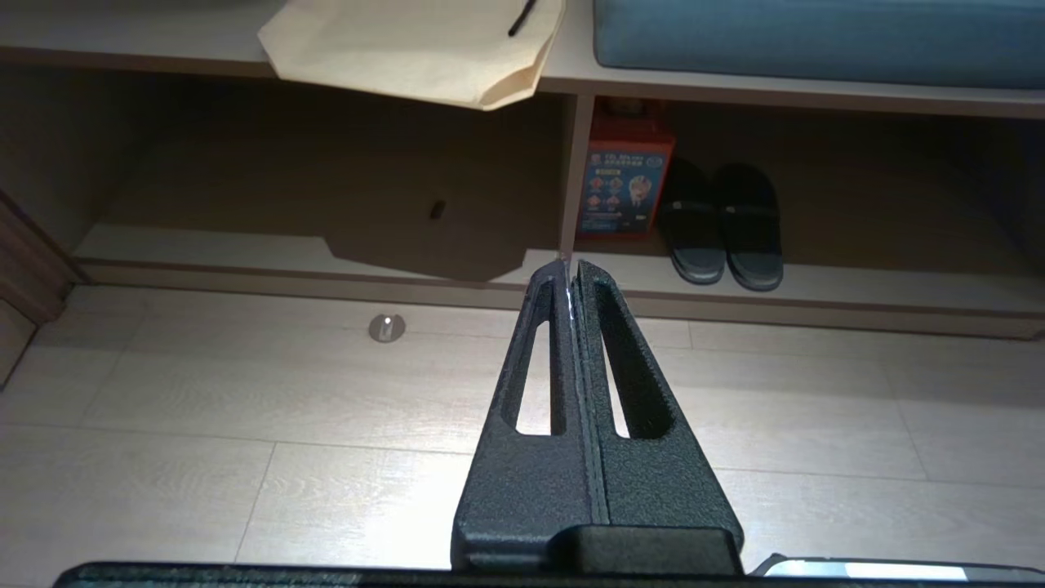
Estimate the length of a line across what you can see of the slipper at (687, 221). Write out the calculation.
True size: about 9.9 cm
Edges: (660, 228), (717, 215)
Size in pixels = sqrt((717 - 660)^2 + (228 - 215)^2) = 58 px
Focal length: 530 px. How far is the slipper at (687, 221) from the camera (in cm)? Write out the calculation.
Distance = focal length * true size / size in pixels = 530 * 9.9 / 58 = 90.5 cm
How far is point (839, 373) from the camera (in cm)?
84.4
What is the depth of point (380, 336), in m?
0.858
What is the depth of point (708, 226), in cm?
87.5
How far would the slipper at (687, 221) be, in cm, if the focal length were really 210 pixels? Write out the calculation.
Distance = focal length * true size / size in pixels = 210 * 9.9 / 58 = 35.8 cm
